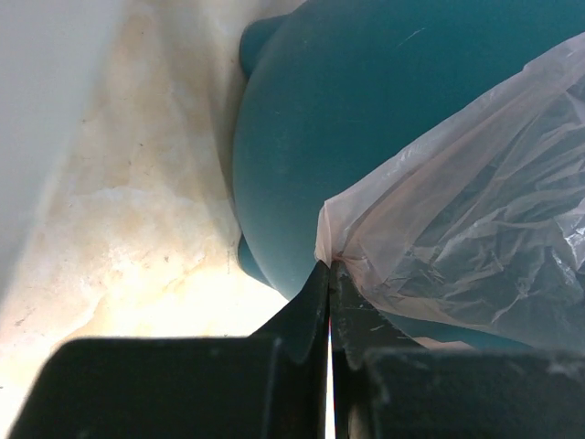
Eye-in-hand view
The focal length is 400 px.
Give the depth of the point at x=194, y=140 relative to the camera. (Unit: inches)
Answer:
7.9 inches.
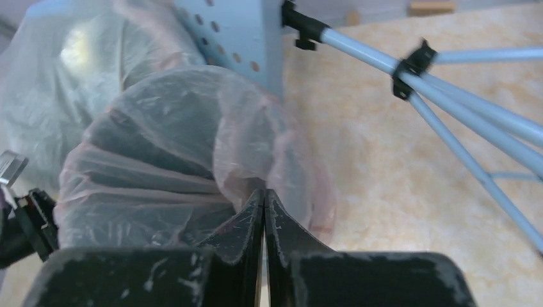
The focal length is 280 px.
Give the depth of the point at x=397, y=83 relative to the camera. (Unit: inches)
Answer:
12.4 inches.
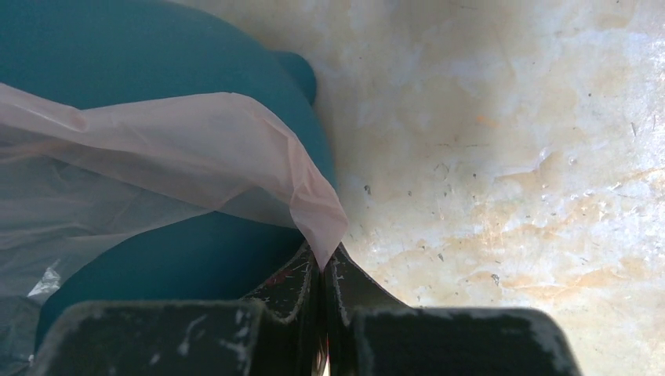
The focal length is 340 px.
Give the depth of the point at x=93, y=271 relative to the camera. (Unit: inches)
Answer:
4.6 inches.
